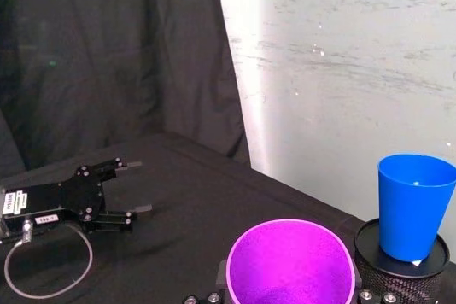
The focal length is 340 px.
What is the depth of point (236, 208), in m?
0.556
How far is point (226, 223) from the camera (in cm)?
52.1
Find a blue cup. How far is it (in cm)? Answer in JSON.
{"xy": [418, 214], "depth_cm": 26.7}
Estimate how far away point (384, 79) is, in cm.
69.4
